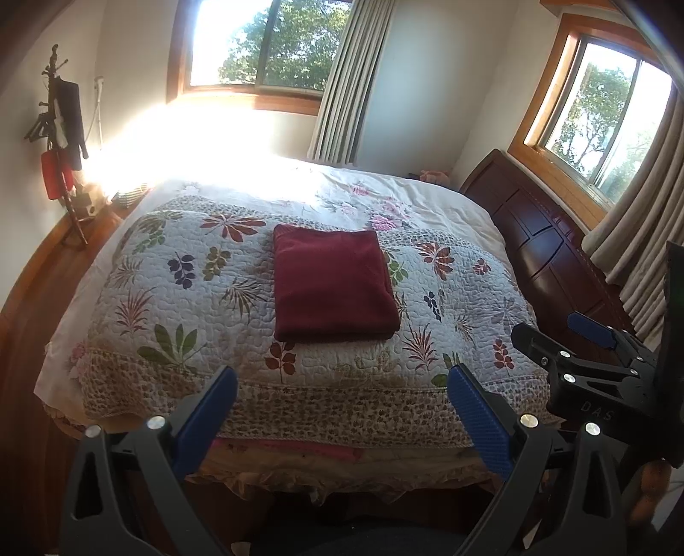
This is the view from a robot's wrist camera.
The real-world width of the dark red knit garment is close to 0.237 meters.
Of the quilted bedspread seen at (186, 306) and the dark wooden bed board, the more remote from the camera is the dark wooden bed board.
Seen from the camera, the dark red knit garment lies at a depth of 0.504 meters.
